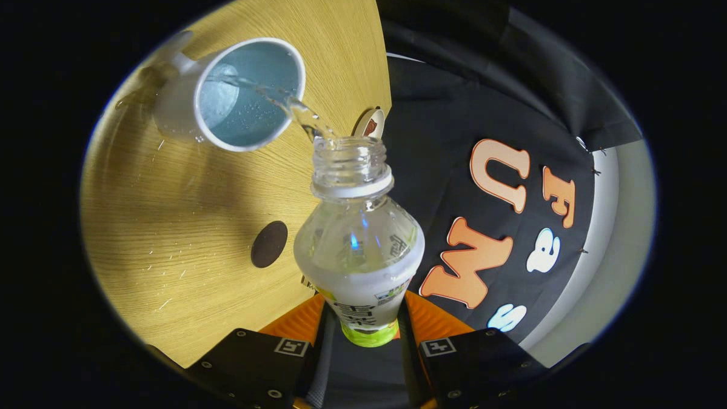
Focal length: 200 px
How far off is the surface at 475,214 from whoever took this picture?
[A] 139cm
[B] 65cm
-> [B] 65cm
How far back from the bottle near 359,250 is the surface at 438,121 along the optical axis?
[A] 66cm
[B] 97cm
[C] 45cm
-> [A] 66cm
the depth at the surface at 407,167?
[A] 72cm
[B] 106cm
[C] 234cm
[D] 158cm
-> [A] 72cm
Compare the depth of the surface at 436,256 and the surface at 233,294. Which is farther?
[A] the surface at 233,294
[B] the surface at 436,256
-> [B] the surface at 436,256
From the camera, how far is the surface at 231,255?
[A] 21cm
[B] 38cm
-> [A] 21cm
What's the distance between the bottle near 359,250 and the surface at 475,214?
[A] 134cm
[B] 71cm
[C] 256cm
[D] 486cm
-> [B] 71cm
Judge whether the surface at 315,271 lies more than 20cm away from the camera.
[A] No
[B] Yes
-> [A] No
